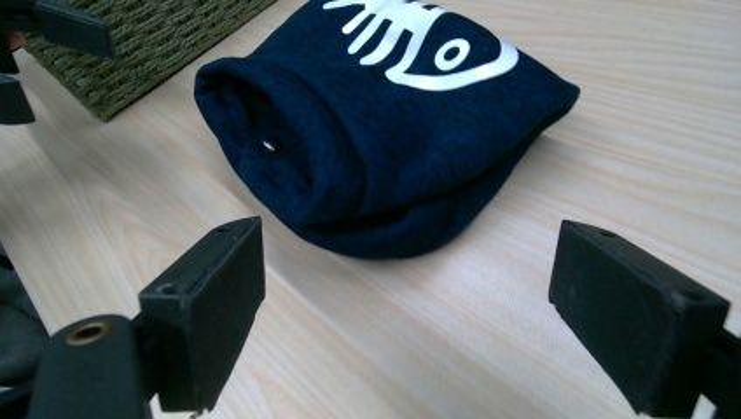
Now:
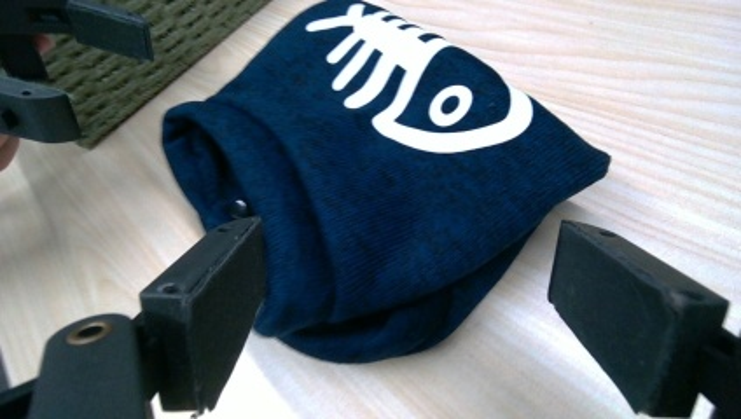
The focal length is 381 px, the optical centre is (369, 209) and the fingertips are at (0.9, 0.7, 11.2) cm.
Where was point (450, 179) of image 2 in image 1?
[453, 107]
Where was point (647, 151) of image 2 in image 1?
[607, 99]
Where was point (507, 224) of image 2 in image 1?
[503, 132]
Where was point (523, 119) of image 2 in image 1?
[511, 58]
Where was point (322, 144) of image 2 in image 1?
[346, 84]
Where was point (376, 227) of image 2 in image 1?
[397, 138]
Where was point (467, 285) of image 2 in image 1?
[470, 193]
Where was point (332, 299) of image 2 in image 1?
[364, 188]
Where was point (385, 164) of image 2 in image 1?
[399, 101]
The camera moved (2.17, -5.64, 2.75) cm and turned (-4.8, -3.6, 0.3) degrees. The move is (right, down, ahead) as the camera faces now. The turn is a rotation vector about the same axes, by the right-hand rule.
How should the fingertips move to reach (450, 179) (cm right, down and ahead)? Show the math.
Same point in image 1: (453, 107)
Lens distortion: small
With the camera's turn undone = (453, 107) rotated by (4.8, 3.6, -0.3) degrees = (480, 69)
Disparity in y = 69 − 179 = -110 px
Pixels from centre = 69 − 209 = -140 px
Depth = (focal length × move down − pixels from centre × move ahead) ÷ disparity = (381 × (-5.64) − (-140) × 2.75) ÷ (-110) = (-2148.84 − (-385)) ÷ (-110) = -1763.84 ÷ (-110) = 16.0 cm
Right of the camera = (x − centre x) × depth ÷ focal length = (450 − 369) × 16.0 ÷ 381 = 3.4 cm
Down from the camera = (y − centre y) × depth ÷ focal length = (179 − 209) × 16.0 ÷ 381 = -1.3 cm
Offset = (right, down, depth) − fingertips = (3.4, -1.3, 16.0) − (0.9, 0.7, 11.2) = (2.5, -2.0, 4.8) cm
Between the fingers? no
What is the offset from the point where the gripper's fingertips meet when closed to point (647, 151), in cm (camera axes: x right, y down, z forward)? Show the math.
Same point in image 1: (607, 99)
Lens distortion: small
With the camera's turn undone = (607, 99) rotated by (4.8, 3.6, -0.3) degrees = (649, 56)
Disparity in y = 56 − 151 = -95 px
Pixels from centre = 56 − 209 = -153 px
Depth = (focal length × move down − pixels from centre × move ahead) ÷ disparity = (381 × (-5.64) − (-153) × 2.75) ÷ (-95) = (-2148.84 − (-420.75)) ÷ (-95) = -1728.09 ÷ (-95) = 18.2 cm
Right of the camera = (x − centre x) × depth ÷ focal length = (647 − 369) × 18.2 ÷ 381 = 13.3 cm
Down from the camera = (y − centre y) × depth ÷ focal length = (151 − 209) × 18.2 ÷ 381 = -2.8 cm
Offset = (right, down, depth) − fingertips = (13.3, -2.8, 18.2) − (0.9, 0.7, 11.2) = (12.4, -3.5, 7.0) cm
Between the fingers? no
